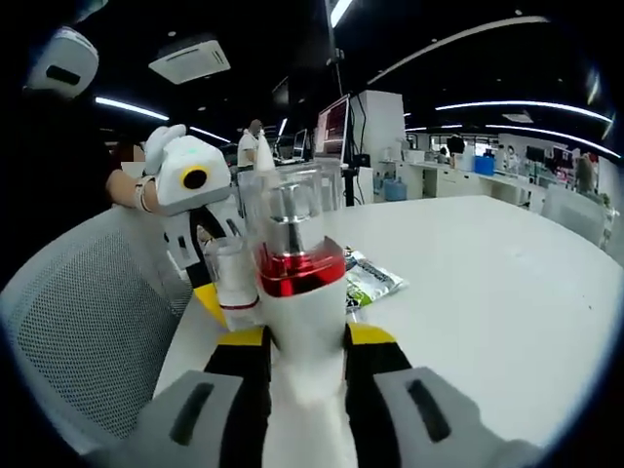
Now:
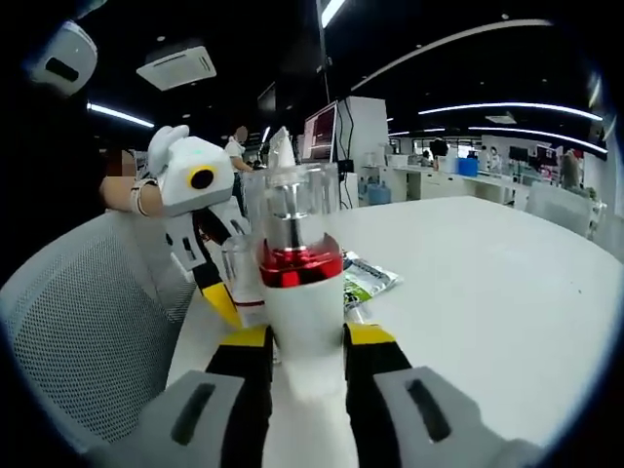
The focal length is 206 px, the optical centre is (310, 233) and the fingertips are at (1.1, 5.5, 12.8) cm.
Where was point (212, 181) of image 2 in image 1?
[205, 181]
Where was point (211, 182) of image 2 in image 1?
[204, 182]
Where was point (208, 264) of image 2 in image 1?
[201, 264]
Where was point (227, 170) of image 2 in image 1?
[221, 169]
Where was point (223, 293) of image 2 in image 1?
[214, 294]
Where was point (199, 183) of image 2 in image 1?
[192, 183]
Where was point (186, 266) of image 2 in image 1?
[180, 265]
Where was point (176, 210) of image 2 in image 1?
[173, 209]
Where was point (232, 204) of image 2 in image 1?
[230, 202]
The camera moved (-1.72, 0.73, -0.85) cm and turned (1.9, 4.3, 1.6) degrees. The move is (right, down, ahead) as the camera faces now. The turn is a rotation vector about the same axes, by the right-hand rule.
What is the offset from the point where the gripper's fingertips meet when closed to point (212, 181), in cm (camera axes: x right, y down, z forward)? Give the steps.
In image 1: (205, 181)
Lens distortion: large, but it has little effect on this depth
Corrected for the turn = (205, 181) rotated by (-1.9, -4.3, -1.6) degrees = (184, 189)
Parallax in x = 184 - 212 = -28 px
Pixels from centre = 184 - 310 = -126 px
Depth = (focal length * move right - pixels from centre * move ahead) / parallax = (206 * (-1.72) - (-126) * (-0.85)) / (-28) = (-354.32 - 107.1) / (-28) = -461.42 / (-28) = 16.5 cm
Right of the camera: about -8.8 cm
Down from the camera: about -4.6 cm
Offset = (right, down, depth) - fingertips = (-8.8, -4.6, 16.5) - (1.1, 5.5, 12.8) = (-9.9, -10.1, 3.7) cm
Between the fingers? no
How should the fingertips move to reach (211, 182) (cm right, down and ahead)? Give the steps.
In image 1: (204, 182)
Lens distortion: large, but it has little effect on this depth
Corrected for the turn = (204, 182) rotated by (-1.9, -4.3, -1.6) degrees = (183, 190)
Parallax in x = 183 - 211 = -28 px
Pixels from centre = 183 - 310 = -127 px
Depth = (focal length * move right - pixels from centre * move ahead) / parallax = (206 * (-1.72) - (-127) * (-0.85)) / (-28) = (-354.32 - 107.95) / (-28) = -462.27 / (-28) = 16.5 cm
Right of the camera: about -8.9 cm
Down from the camera: about -4.5 cm
Offset = (right, down, depth) - fingertips = (-8.9, -4.5, 16.5) - (1.1, 5.5, 12.8) = (-10.0, -10.0, 3.7) cm
Between the fingers? no
